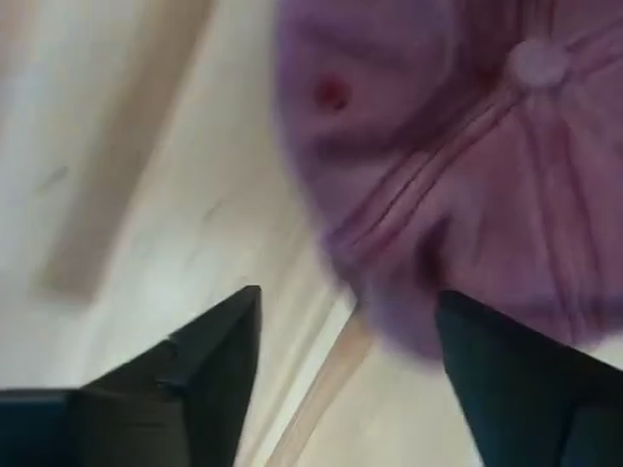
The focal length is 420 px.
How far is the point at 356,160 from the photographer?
146mm

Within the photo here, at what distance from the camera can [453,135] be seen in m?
0.15

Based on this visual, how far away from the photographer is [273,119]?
5.52 inches

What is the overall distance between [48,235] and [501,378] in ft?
0.47

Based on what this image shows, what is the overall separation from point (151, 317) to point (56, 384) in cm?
4.7

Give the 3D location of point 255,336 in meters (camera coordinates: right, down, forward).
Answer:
(-0.013, 0.024, 0.099)

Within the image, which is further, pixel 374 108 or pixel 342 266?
pixel 342 266

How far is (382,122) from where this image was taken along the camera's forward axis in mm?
143

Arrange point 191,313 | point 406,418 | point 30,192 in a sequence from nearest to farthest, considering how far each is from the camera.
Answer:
point 30,192, point 191,313, point 406,418

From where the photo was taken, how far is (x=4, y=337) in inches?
6.02

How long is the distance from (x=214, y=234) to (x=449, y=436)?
5.83 inches

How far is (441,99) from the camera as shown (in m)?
0.14

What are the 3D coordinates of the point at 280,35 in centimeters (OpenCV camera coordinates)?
(-1.0, -6.2, 13.3)

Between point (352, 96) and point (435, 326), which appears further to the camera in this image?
point (435, 326)

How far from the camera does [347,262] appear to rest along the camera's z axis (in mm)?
160

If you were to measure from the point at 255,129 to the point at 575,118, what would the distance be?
0.376ft

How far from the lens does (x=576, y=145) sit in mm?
153

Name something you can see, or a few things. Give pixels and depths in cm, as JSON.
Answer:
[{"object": "crown", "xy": [422, 299], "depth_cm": 16.5}]
